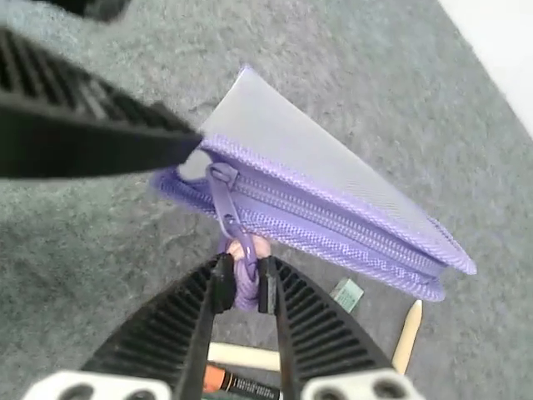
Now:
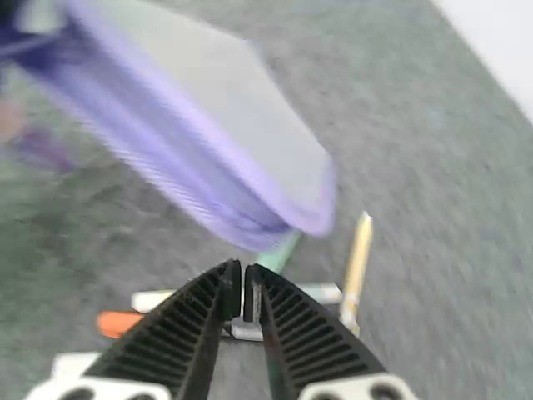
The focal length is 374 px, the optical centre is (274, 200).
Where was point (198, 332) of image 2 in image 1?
on the gripper
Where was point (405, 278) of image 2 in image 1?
[448, 372]
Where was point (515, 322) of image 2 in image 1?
out of view
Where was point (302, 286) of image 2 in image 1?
hidden
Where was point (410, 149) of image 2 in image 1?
[467, 239]
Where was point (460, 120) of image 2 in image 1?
[519, 216]
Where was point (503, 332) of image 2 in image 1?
out of view
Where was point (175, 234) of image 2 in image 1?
hidden
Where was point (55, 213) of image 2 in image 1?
[133, 254]
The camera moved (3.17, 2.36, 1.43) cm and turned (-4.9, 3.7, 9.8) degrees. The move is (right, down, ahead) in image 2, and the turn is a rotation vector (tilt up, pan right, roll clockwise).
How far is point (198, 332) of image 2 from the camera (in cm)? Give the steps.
Same point in image 1: it moves with the camera, so can't triangulate
Depth by eye ≈ 9.3 cm
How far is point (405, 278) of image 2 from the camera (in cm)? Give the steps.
Same point in image 1: (448, 372)
Lens distortion: small
With the camera's turn undone = (448, 372) rotated by (4.9, -3.7, -9.8) degrees = (437, 303)
Disparity in x = 437 − 405 = 32 px
Pixels from centre = 437 − 274 = 163 px
Depth = (focal length × move right − pixels from centre × move ahead) / disparity = (374 × 3.17 − 163 × 1.43) / 32 = (1185.58 − 233.09) / 32 = 952.49 / 32 = 29.8 cm
